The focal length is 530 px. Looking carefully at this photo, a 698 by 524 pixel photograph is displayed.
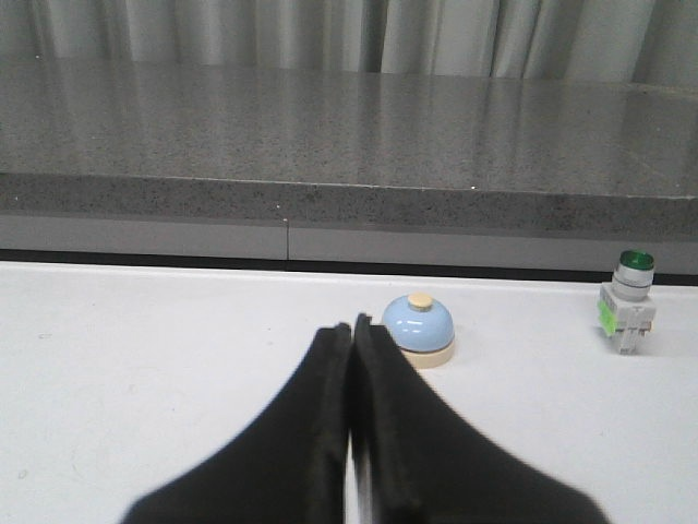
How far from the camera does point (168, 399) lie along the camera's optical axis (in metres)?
0.378

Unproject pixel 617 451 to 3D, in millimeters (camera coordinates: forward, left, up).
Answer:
(351, -174, -139)

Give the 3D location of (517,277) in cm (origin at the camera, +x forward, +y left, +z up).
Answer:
(55.9, -17.5, -4.2)

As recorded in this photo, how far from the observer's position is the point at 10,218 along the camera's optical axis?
0.519 meters

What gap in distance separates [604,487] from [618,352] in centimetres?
14.3

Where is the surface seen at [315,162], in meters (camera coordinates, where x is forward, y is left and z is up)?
(0.555, 0.035, 0.078)

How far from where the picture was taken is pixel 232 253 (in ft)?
1.775

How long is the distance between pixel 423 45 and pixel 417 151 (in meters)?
0.568

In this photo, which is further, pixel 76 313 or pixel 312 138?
pixel 312 138

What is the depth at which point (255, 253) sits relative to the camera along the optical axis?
1.773 feet

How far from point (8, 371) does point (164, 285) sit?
14.6 centimetres

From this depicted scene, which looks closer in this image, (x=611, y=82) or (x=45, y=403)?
(x=45, y=403)

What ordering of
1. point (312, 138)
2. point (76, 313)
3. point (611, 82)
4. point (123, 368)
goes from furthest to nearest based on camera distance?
point (611, 82), point (312, 138), point (76, 313), point (123, 368)

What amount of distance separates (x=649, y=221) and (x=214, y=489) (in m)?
0.536

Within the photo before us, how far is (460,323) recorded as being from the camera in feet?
1.552

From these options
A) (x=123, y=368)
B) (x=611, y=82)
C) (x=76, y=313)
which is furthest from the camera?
(x=611, y=82)

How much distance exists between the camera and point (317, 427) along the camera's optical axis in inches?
3.08

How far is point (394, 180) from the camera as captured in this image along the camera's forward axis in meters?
0.513

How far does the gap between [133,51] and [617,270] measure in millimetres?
970

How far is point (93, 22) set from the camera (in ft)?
3.491

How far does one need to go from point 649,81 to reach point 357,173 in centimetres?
81.6

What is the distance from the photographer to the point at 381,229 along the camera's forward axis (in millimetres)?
519

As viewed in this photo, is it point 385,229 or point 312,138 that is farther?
point 312,138
